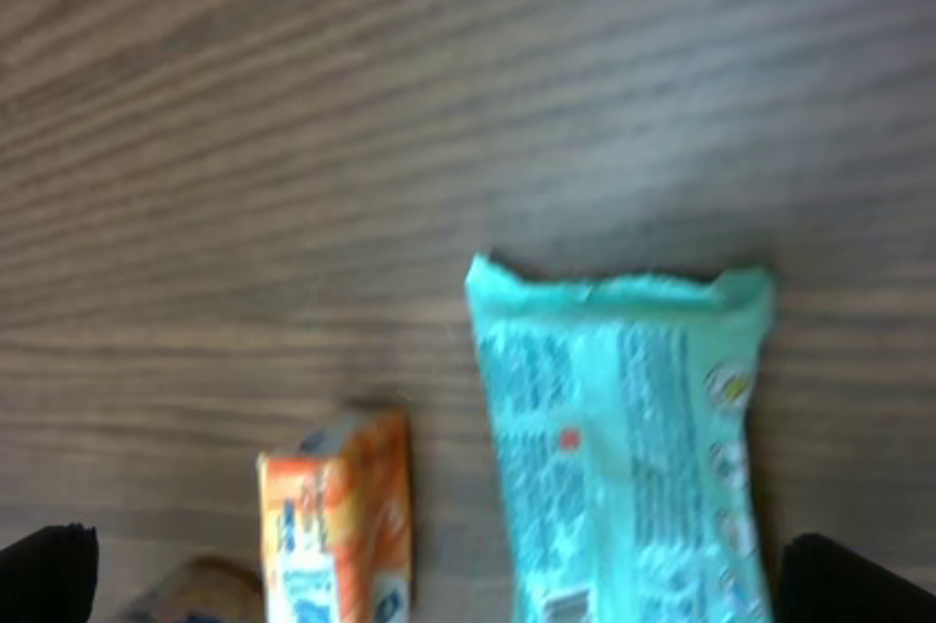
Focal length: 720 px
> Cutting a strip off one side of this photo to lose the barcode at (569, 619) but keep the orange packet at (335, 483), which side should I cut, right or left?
right
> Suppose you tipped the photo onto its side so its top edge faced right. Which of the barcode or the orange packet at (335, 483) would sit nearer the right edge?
the orange packet
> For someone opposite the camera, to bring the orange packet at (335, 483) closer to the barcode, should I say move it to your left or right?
left
